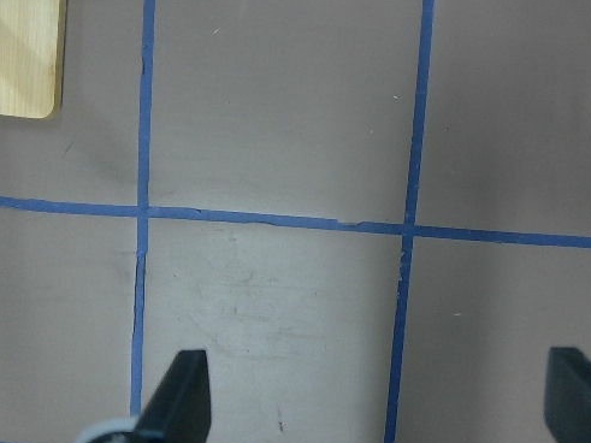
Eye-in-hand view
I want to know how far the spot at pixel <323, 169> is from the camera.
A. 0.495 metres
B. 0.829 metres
A

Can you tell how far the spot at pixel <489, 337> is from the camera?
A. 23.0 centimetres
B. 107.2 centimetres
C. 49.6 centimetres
C

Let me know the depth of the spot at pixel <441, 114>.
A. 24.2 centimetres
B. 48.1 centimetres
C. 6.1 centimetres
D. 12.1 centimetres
B

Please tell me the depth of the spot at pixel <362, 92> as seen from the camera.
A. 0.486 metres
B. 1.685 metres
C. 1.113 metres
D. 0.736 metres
A

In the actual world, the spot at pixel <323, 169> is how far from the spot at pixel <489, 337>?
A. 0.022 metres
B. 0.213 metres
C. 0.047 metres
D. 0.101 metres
B

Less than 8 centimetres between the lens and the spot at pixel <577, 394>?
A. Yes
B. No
B

